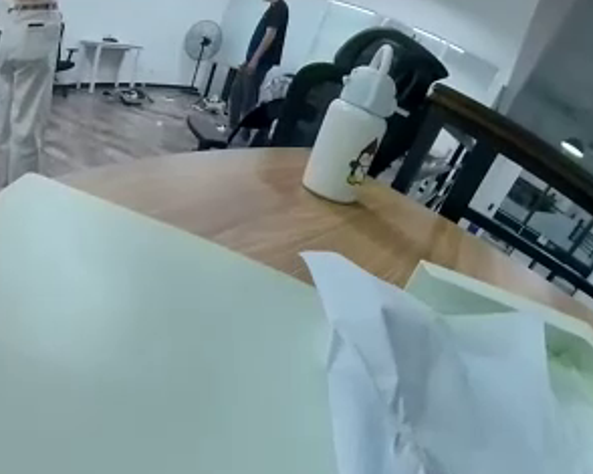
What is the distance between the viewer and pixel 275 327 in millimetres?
187

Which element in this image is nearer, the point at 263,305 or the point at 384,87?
the point at 263,305

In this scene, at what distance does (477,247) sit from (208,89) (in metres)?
5.714

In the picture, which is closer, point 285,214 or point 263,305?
point 263,305

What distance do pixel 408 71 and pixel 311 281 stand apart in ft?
2.431

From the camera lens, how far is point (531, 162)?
584mm

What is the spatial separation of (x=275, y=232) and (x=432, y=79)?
0.727 m

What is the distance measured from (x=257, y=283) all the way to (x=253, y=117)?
1346 mm

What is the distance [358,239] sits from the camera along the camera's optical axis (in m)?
0.366

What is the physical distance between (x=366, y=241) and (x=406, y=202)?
0.892ft

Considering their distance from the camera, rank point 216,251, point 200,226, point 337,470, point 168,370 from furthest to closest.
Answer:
point 200,226, point 216,251, point 168,370, point 337,470

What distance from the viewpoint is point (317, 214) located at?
0.393 metres

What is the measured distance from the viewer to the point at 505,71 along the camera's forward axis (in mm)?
3987

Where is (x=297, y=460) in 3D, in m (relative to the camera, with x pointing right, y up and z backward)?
(-0.007, -0.096, -0.116)

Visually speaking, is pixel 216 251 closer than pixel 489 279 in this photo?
Yes

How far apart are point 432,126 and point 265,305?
68.3 centimetres

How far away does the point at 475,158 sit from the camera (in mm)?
671

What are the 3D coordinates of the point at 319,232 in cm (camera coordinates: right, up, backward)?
(2.5, 0.5, -35.0)

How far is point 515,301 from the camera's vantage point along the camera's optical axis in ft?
0.704

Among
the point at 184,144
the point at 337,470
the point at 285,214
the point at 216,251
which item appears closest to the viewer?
the point at 337,470

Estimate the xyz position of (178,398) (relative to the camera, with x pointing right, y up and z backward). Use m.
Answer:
(-0.058, -0.067, -0.132)

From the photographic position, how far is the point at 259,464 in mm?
112

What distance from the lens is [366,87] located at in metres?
0.401
